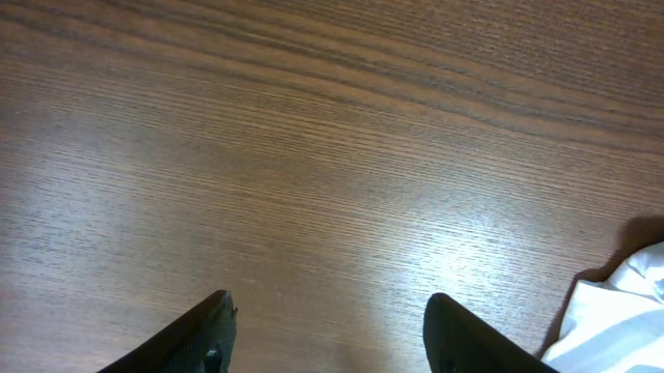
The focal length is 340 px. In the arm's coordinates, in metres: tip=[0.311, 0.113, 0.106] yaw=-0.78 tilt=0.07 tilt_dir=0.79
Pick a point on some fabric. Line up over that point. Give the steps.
Fabric: pixel (612, 330)
Spot straight below the gripper: (330, 174)
Gap right in the image ~ 0.195 m
Gap up in the image ~ -0.109 m
Image right, in the arm's axes = (cos(yaw), sin(yaw)) = (cos(-0.78), sin(-0.78)) = (0.711, -0.703)
Image up, in the arm's axes = (-sin(yaw), cos(yaw)) = (0.703, 0.711)
Move = gap right * image right + gap up * image up = 0.195 * (0.711, -0.703) + (-0.109) * (0.703, 0.711) = (0.062, -0.215) m
New position = tip + move = (0.311, 0.113) + (0.062, -0.215) = (0.373, -0.102) m
Distance to move = sqrt(0.062**2 + (-0.215)**2) = 0.224 m
Lined up already (within 0.02 m)? 0.224 >= 0.02, so no
